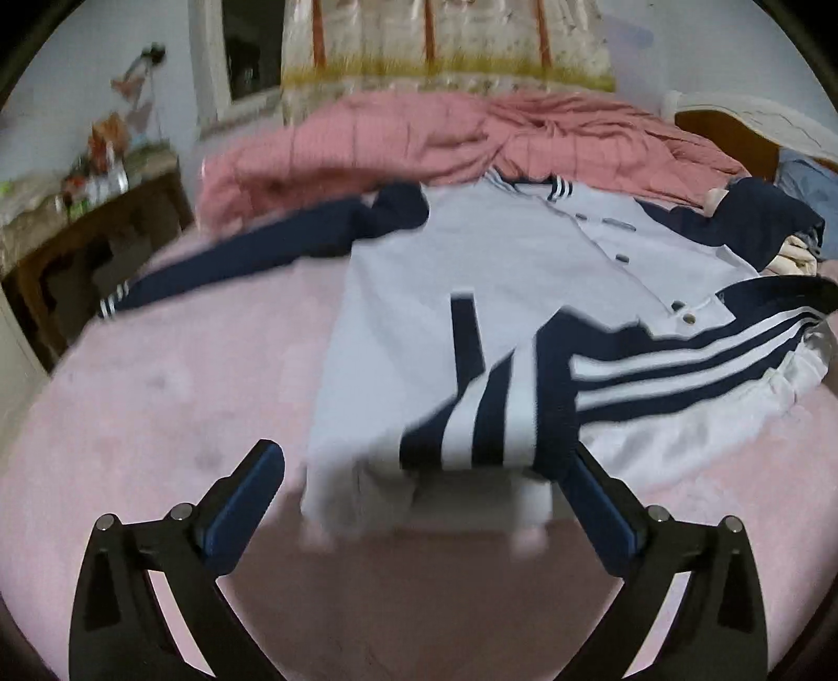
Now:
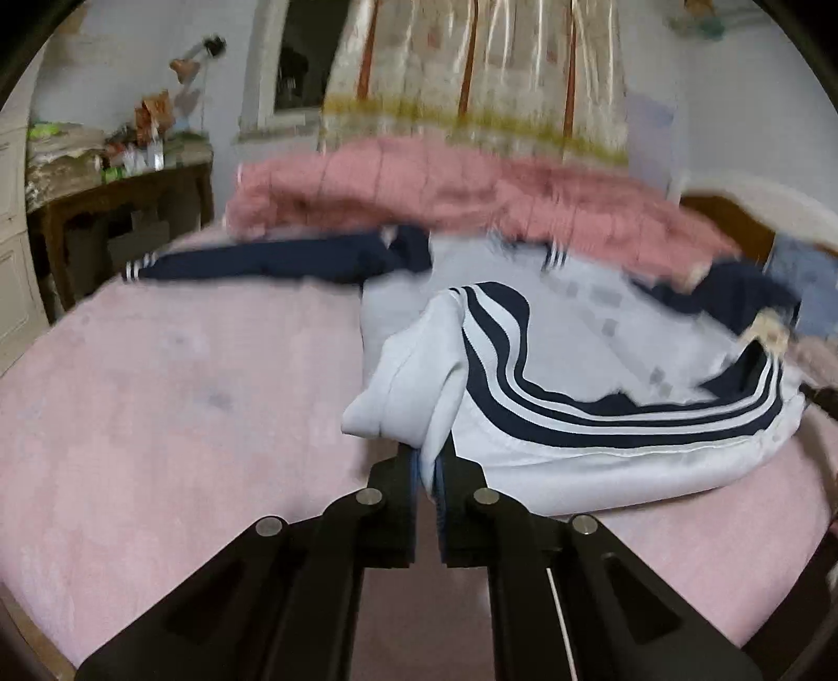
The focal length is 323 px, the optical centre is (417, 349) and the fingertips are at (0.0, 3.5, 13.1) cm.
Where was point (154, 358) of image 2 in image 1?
[138, 410]
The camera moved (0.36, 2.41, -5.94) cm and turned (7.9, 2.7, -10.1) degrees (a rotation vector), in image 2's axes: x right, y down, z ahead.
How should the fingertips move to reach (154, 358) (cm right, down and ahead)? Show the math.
Match in image 1: (138, 410)
Lens distortion: too large to triangulate
Depth: about 23.1 cm
Right of the camera: about -24.9 cm
Down from the camera: about 0.8 cm
Offset = (right, down, depth) - fingertips = (-24.9, 0.8, 23.1) - (0.0, 3.5, 13.1) = (-24.9, -2.7, 10.0) cm
If I closed now, would that point be between the fingertips? no
